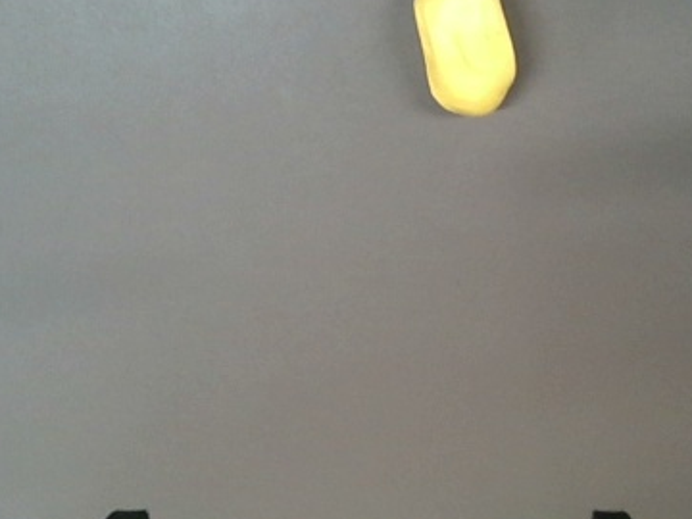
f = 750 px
### Distance from camera to the point at column 12, row 429: does it exceed 900 mm?
A. Yes B. No
B. No

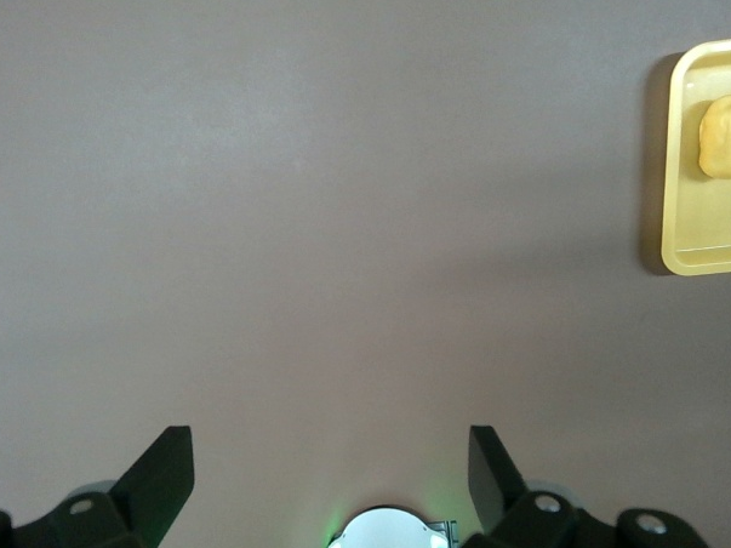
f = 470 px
### Distance from camera to the point at column 692, row 86: does it exceed 280 mm?
A. No B. Yes
B. Yes

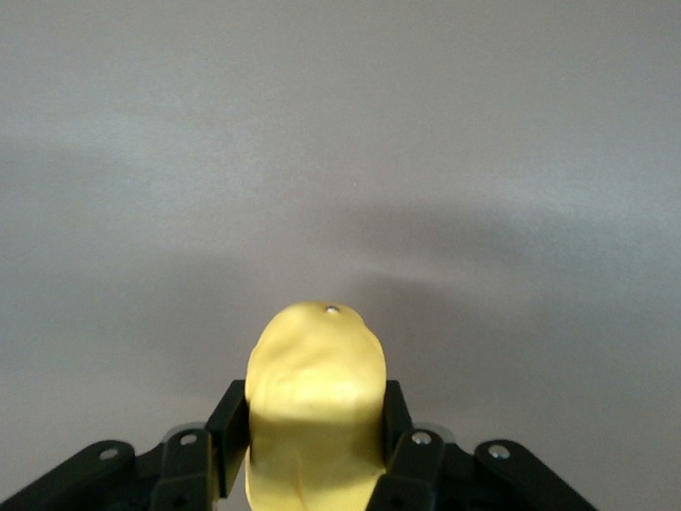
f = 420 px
### Distance from camera to the point at column 373, row 85: does it exceed 340 mm?
A. No B. Yes
A. No

